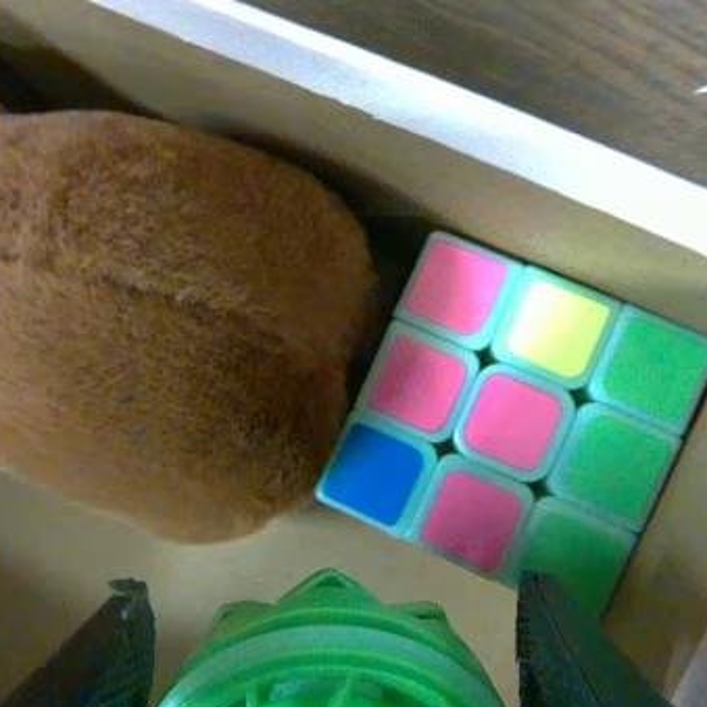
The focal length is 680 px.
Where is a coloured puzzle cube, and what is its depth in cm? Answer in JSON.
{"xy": [528, 403], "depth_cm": 11.2}
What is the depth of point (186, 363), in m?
0.095
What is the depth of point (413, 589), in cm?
17.3
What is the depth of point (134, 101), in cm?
14.0
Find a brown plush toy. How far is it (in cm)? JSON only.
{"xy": [107, 278], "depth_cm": 9.1}
